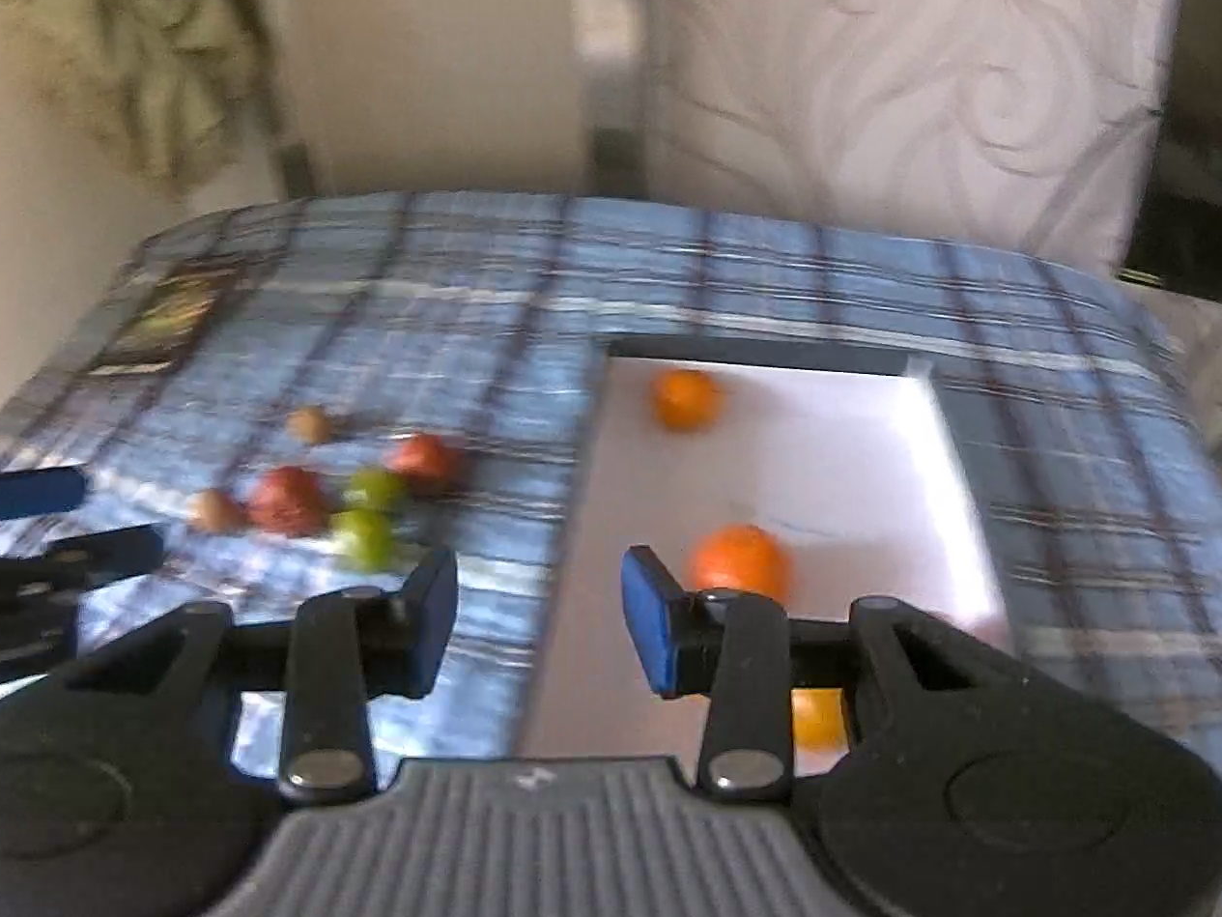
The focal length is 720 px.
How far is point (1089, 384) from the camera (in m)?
0.368
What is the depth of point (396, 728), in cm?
24.4
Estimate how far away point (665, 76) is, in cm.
61.9
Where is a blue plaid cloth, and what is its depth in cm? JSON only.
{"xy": [459, 314], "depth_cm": 48.2}
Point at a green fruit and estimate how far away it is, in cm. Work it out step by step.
Location: (362, 532)
Opposite edges: (362, 507), (362, 569)
Apparent size = 569 - 507 = 62 px
True size ≈ 2.8 cm
Distance from the camera = focal length · true size / apparent size = 720 · 2.8 / 62 = 32.5 cm
